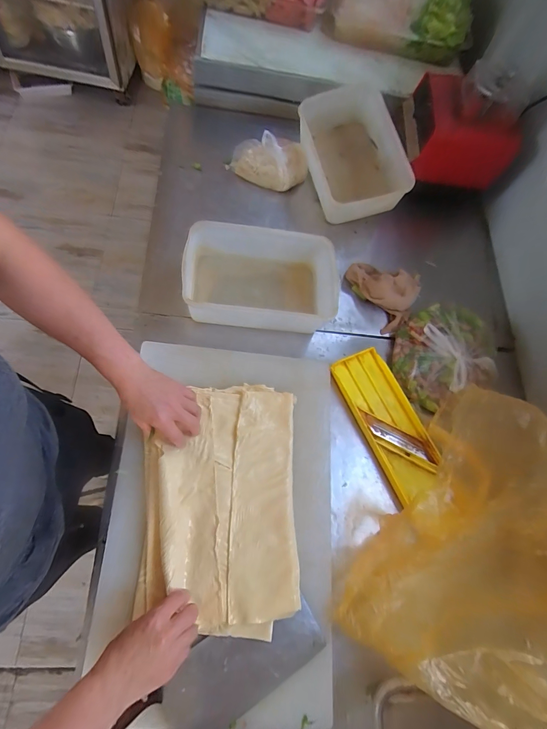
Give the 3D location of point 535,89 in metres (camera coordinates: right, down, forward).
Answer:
(0.479, -0.508, 0.710)

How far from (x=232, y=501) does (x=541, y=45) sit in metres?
0.93

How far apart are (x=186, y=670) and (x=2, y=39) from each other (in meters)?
2.26

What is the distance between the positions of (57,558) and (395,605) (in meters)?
0.71

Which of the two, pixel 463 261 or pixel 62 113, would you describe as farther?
pixel 62 113

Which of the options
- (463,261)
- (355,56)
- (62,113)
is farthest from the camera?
(62,113)

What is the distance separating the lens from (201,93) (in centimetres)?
84.4

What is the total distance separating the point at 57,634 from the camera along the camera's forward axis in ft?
3.19

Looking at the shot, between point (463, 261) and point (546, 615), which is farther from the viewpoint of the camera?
point (463, 261)

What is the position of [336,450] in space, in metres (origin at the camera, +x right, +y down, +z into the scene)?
(0.106, 0.156, 0.613)

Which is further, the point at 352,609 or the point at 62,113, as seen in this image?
the point at 62,113

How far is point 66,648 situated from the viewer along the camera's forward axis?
3.161 feet

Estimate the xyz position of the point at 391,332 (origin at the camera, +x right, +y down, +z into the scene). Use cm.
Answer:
(23.2, -6.1, 72.0)

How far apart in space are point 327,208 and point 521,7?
0.41 meters

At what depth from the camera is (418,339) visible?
69.1cm

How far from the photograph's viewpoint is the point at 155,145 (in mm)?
1669

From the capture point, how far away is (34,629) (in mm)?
964

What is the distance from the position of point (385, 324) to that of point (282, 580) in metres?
0.51

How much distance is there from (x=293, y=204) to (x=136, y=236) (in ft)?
3.52

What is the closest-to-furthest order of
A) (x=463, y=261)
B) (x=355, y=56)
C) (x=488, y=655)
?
(x=488, y=655) → (x=463, y=261) → (x=355, y=56)

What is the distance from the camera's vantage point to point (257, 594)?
469 mm

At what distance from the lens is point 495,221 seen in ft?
2.73

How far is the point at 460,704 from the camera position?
0.41 metres
